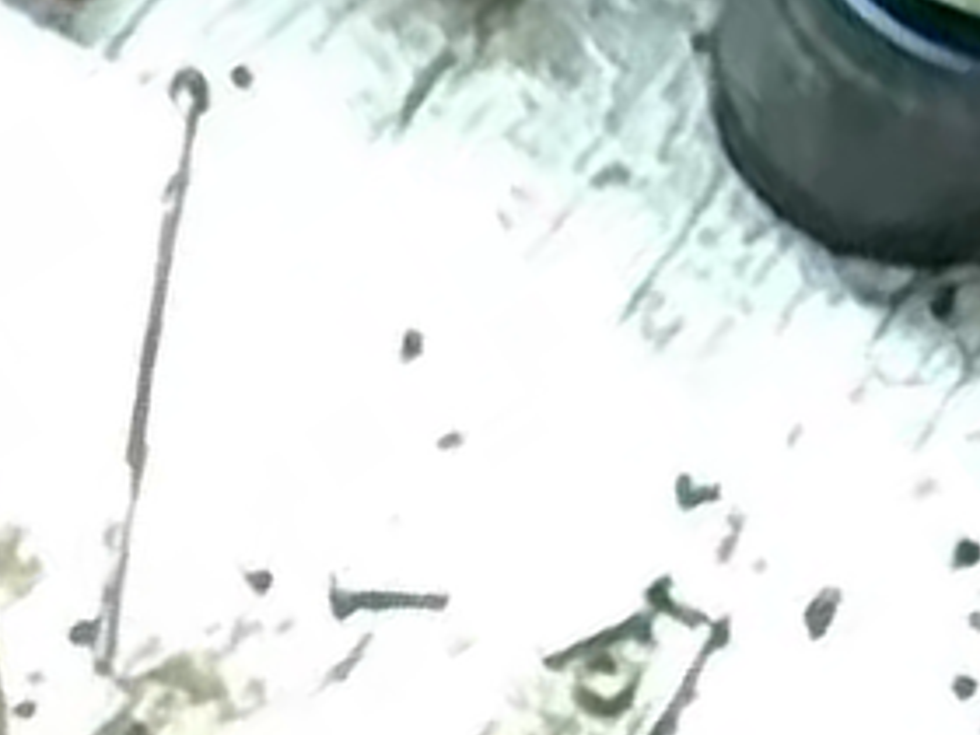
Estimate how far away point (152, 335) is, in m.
0.586
